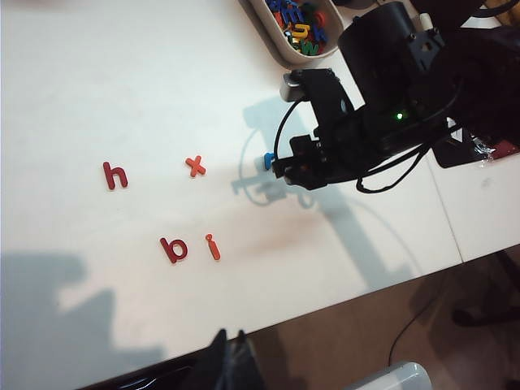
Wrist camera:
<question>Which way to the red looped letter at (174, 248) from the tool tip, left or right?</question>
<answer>left</answer>
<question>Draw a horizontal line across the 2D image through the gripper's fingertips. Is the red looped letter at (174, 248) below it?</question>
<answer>no</answer>
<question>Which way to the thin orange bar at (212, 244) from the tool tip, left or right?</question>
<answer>left</answer>
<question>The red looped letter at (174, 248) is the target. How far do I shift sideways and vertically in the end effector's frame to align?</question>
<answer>4.0 in to the left, 7.1 in down</answer>
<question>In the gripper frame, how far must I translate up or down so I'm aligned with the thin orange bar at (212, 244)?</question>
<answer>7.4 in down</answer>
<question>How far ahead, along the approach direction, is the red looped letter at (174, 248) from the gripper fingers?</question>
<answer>10.9 in</answer>
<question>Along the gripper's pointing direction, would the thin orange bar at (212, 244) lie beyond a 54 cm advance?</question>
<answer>no</answer>
